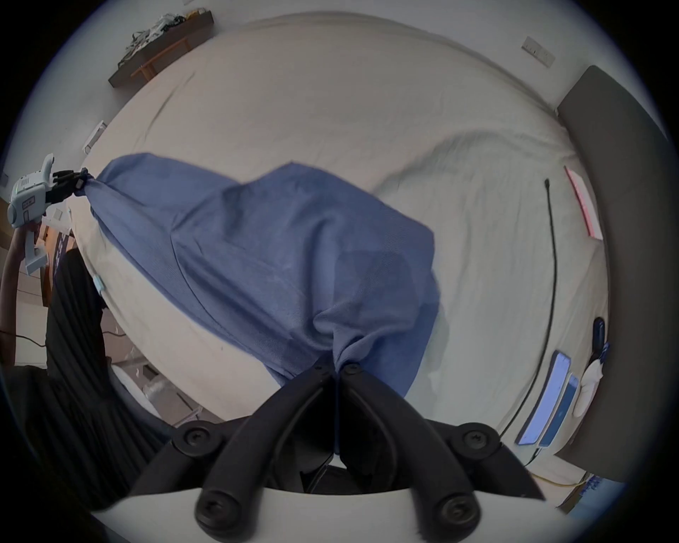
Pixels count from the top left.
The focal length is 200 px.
Euclidean the surface at (x=166, y=220)–the surface at (x=435, y=294): 34 centimeters
farther from viewpoint the surface at (x=300, y=145) vs the surface at (x=435, y=294): The surface at (x=300, y=145)
the surface at (x=364, y=207) camera depth: 20 centimeters
the surface at (x=484, y=171) range from camera: 22 centimeters
the surface at (x=166, y=220) distance from lens: 19 centimeters
the surface at (x=228, y=165) distance to camera: 21 centimeters
